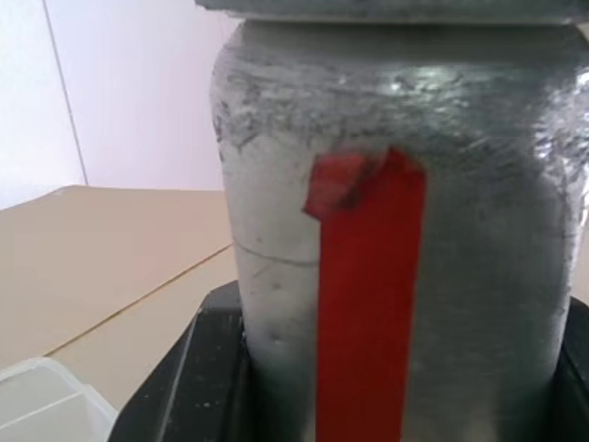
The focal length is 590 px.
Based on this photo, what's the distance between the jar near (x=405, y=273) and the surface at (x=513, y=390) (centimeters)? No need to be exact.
2 centimeters
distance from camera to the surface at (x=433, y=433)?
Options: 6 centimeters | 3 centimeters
6 centimeters
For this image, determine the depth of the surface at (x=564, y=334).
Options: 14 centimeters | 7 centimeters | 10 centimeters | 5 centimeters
7 centimeters
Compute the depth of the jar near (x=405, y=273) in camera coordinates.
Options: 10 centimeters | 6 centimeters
6 centimeters
